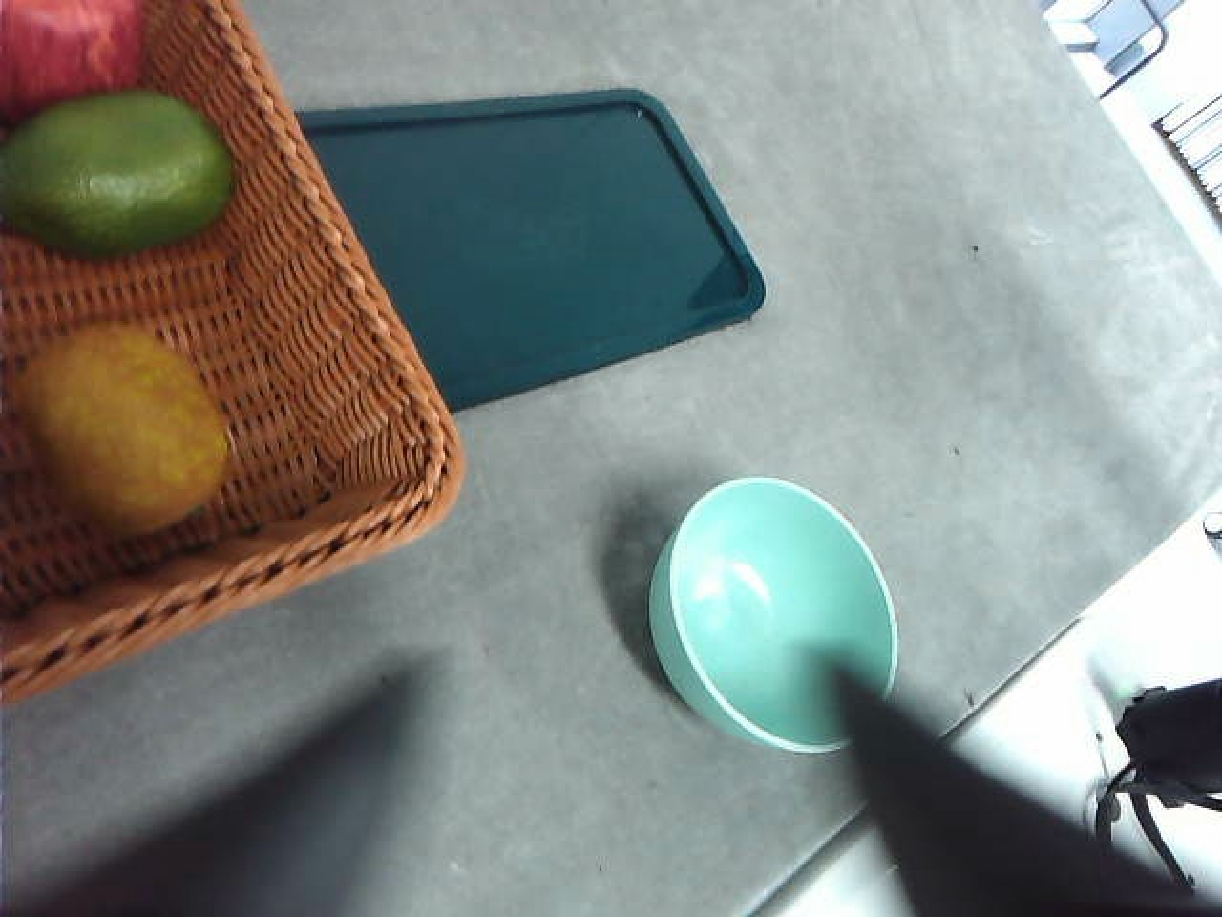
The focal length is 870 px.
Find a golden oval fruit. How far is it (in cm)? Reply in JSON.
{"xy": [121, 423], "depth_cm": 27.7}
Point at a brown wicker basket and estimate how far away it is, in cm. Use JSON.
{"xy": [361, 362], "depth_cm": 32.9}
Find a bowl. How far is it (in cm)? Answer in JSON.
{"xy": [774, 612], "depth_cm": 42.8}
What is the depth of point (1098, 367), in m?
0.70
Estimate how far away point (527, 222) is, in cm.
46.6
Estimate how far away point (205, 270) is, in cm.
35.9
